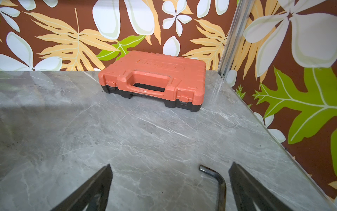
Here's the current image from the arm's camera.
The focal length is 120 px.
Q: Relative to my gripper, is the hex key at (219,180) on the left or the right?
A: right
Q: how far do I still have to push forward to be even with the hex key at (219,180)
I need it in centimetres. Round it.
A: approximately 5 centimetres
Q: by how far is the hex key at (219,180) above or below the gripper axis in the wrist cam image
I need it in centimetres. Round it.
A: 9 centimetres down
